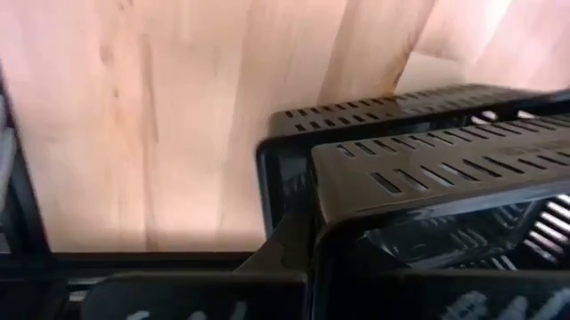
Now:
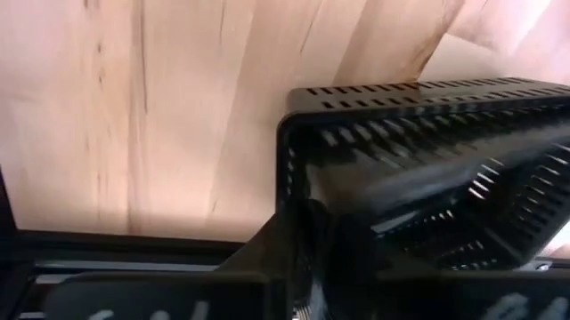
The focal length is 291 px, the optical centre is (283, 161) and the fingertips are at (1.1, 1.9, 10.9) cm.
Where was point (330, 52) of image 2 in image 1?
[311, 77]
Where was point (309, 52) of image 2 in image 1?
[293, 80]
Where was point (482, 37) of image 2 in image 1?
[446, 52]
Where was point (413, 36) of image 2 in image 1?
[383, 57]
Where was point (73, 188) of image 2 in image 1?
[98, 214]
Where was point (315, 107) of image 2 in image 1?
[289, 129]
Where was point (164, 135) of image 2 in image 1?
[173, 162]
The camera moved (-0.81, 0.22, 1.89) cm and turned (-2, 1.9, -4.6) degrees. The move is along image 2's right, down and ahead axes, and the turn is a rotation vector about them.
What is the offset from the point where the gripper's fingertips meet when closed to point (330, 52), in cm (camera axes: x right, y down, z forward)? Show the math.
Match in image 1: (311, 77)
Lens distortion: small
With the camera's turn undone = (311, 77) rotated by (2, -1.9, 4.6) degrees = (309, 68)
Shift in x = 309 − 330 = -21 px
Pixels from centre = 309 − 283 = 26 px
Depth = (focal length × move right − pixels from centre × move ahead) / shift = (291 × (-0.81) − 26 × 1.89) / (-21) = (-235.71 − 49.14) / (-21) = -284.85 / (-21) = 13.6 cm
Right of the camera = (x − centre x) × depth / focal length = (330 − 283) × 13.6 / 291 = 2.2 cm
Down from the camera = (y − centre y) × depth / focal length = (52 − 161) × 13.6 / 291 = -5.1 cm
Offset = (right, down, depth) − fingertips = (2.2, -5.1, 13.6) − (1.1, 1.9, 10.9) = (1.1, -7.0, 2.7) cm
Would the fingertips close on that exact spot? no
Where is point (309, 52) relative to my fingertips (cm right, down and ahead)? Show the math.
Match in image 1: (293, 80)
Lens distortion: small
With the camera's turn undone = (293, 80) rotated by (2, -1.9, 4.6) degrees = (290, 70)
Shift in x = 290 − 309 = -19 px
Pixels from centre = 290 − 283 = 7 px
Depth = (focal length × move right − pixels from centre × move ahead) / shift = (291 × (-0.81) − 7 × 1.89) / (-19) = (-235.71 − 13.23) / (-19) = -248.94 / (-19) = 13.1 cm
Right of the camera = (x − centre x) × depth / focal length = (309 − 283) × 13.1 / 291 = 1.2 cm
Down from the camera = (y − centre y) × depth / focal length = (52 − 161) × 13.1 / 291 = -4.9 cm
Offset = (right, down, depth) − fingertips = (1.2, -4.9, 13.1) − (1.1, 1.9, 10.9) = (0.1, -6.8, 2.2) cm
Would the fingertips close on that exact spot? no
